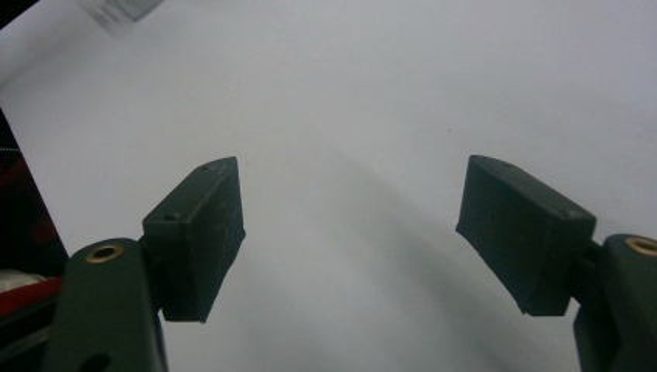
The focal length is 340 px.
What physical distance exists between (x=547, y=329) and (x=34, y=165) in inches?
13.76

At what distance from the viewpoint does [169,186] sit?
20.4cm

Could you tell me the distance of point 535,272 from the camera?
7.8 centimetres

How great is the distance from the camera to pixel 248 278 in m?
0.158

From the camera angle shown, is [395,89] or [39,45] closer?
[395,89]

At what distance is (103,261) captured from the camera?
0.067 m

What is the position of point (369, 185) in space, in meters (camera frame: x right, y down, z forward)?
(0.021, -0.001, 0.163)

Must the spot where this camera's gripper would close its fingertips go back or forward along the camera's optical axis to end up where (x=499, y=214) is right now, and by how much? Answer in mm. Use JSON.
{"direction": "back", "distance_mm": 23}

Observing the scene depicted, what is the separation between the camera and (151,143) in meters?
0.231

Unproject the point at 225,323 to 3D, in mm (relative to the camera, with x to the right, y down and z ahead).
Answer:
(-46, 61, 151)

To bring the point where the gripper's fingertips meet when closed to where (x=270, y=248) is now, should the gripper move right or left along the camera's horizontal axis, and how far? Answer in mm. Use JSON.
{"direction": "left", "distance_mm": 36}

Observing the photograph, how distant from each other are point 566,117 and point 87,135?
1.036 feet

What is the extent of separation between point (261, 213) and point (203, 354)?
6.9 cm

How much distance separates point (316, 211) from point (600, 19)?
173mm

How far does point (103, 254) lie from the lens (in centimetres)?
7.1

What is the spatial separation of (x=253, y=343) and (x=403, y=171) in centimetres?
10.3

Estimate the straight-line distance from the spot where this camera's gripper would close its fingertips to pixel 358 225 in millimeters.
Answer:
44

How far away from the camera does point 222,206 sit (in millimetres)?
88

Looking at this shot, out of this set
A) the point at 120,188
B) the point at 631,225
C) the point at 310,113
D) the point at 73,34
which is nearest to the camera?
the point at 631,225

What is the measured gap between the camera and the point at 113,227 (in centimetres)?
20.3

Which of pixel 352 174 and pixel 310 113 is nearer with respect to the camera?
pixel 352 174

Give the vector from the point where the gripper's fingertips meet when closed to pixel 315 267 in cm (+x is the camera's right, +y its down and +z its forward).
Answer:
(-1.4, 2.8, 3.9)

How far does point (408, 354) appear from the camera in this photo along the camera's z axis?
4.86 inches

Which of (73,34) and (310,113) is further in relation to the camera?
(73,34)

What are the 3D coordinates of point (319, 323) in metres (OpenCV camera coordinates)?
(-0.003, 0.056, 0.139)

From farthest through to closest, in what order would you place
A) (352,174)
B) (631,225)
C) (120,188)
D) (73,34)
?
(73,34), (120,188), (352,174), (631,225)

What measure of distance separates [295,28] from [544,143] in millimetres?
181
